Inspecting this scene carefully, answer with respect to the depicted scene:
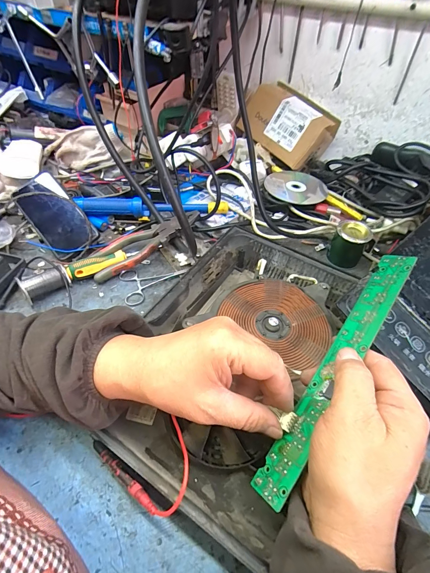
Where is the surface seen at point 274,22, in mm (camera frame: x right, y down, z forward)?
(114, -508, 580)

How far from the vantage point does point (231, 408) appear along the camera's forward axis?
0.759 ft

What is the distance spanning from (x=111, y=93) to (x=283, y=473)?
0.70m

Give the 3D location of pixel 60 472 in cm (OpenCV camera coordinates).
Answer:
(-15.6, 18.8, 30.5)

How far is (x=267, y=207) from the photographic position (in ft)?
1.91

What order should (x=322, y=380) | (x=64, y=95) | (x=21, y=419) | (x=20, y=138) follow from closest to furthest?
(x=322, y=380) < (x=21, y=419) < (x=20, y=138) < (x=64, y=95)

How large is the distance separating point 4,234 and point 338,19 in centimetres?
68.6

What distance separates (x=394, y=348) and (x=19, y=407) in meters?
0.38

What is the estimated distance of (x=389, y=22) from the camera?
19.89 inches

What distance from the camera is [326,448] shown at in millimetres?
197

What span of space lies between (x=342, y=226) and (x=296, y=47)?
0.40 metres

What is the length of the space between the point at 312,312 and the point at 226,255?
0.17 metres

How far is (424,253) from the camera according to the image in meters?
0.39

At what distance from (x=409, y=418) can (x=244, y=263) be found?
0.32 metres

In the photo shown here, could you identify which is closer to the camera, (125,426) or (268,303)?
(125,426)

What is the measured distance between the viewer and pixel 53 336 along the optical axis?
0.26 meters

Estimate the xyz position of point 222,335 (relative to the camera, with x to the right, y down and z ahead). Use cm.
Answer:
(0.5, 3.6, 22.5)

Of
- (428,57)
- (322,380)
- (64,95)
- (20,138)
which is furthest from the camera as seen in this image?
(64,95)

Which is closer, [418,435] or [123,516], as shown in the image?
[418,435]

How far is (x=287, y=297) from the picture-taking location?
0.40m

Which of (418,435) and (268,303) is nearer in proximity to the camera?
(418,435)

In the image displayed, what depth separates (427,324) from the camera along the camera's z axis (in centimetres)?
34.7

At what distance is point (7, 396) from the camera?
0.27 metres
